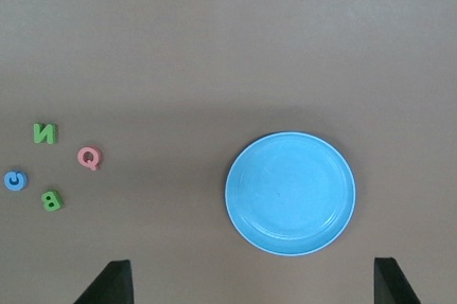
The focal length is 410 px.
Camera distance of the small green letter at (x=42, y=131)? Report lengths in cm. Round it. Spell it out. Sixty-three centimetres.
What's the length of the vector from the small green letter at (x=42, y=131) to the blue plate at (x=291, y=184)? Report lengths in cm. Round it. Spell it out. Thirty-nine centimetres.
Width of the blue plate at (x=291, y=184) please. Report lengths in cm. Round it. Spell it out. Twenty centimetres.
From the camera, how far is the blue plate at (x=291, y=184)? Report lengths in cm. Round it. Spell it out. Sixty-four centimetres.
